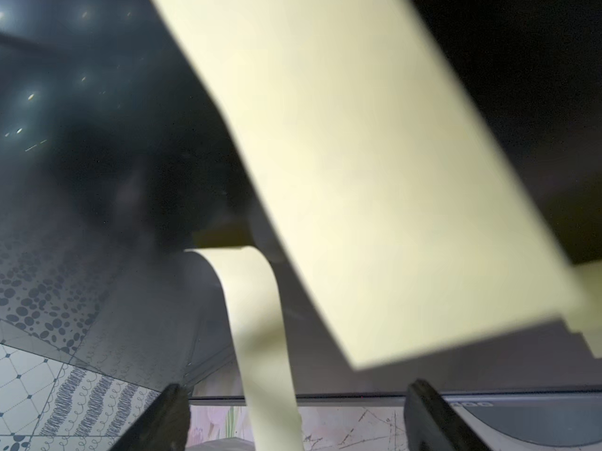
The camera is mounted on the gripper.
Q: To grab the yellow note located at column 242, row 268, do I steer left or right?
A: Going by the photo, left.
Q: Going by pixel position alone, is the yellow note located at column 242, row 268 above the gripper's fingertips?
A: Yes.
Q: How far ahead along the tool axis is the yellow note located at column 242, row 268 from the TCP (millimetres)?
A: 17 mm more.
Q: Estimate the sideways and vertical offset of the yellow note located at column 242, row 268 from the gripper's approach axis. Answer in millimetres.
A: You'd move 16 mm to the left and 33 mm up.
